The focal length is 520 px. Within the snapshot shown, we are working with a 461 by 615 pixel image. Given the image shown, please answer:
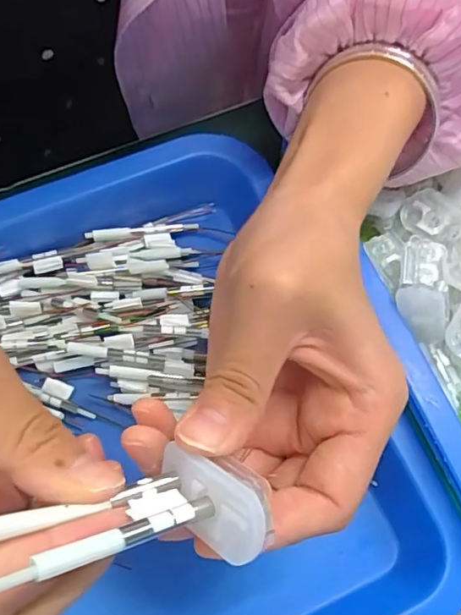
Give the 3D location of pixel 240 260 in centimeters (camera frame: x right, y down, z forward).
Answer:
(0.3, -1.1, 15.7)

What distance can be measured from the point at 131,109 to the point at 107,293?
4.16 inches

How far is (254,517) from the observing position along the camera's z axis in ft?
0.380

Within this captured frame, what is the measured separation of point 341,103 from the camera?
0.708 feet

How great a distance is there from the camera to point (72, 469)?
0.125m

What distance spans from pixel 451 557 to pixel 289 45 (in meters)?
0.225

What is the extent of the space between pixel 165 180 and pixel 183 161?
14 millimetres

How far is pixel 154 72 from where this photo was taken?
29.1cm

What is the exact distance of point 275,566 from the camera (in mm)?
236

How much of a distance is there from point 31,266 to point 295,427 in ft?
0.577

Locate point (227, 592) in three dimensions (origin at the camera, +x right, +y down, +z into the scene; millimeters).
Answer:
(-1, 141, 233)

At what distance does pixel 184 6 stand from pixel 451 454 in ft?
0.753

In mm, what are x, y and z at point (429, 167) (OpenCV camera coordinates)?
(95, -62, 263)

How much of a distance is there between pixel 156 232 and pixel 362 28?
13.2 cm

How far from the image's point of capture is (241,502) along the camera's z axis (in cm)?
11.9

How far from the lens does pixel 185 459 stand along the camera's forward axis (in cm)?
13.2

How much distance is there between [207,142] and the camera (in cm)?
29.0

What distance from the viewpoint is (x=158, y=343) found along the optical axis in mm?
263
